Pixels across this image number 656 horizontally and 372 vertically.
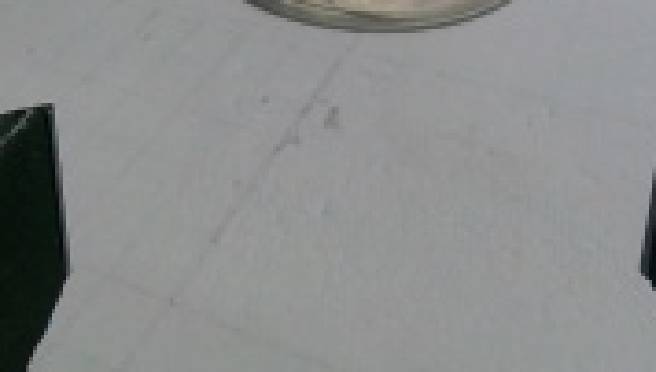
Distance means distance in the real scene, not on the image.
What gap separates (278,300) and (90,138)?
9.0 centimetres

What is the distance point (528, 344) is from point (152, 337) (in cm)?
9.6

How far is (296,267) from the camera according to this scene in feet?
0.742

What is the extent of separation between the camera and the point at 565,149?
0.263 m

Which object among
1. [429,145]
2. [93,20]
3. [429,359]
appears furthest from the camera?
[93,20]

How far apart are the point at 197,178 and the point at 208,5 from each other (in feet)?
0.324

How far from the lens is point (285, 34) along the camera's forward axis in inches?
11.93

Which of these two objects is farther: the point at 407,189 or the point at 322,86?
the point at 322,86

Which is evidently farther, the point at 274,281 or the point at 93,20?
the point at 93,20

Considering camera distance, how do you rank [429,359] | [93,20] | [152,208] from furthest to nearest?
[93,20], [152,208], [429,359]

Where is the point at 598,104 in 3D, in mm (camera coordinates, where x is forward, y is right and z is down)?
(279, 92, -28)

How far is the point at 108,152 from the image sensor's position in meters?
0.256

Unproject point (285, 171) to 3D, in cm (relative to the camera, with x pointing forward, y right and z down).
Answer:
(25.2, -1.4, -0.5)

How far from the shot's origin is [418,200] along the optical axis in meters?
0.245

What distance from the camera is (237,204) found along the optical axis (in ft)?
0.792

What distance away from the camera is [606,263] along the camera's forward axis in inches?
9.08

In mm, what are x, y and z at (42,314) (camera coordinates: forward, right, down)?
(95, -34, 15)

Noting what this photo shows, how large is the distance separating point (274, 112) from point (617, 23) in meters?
0.143

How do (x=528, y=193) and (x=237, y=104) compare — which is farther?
(x=237, y=104)

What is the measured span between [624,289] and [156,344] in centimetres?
12.6

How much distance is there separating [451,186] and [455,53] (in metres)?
0.069

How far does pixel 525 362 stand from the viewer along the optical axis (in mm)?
208

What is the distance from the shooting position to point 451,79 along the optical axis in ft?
0.942
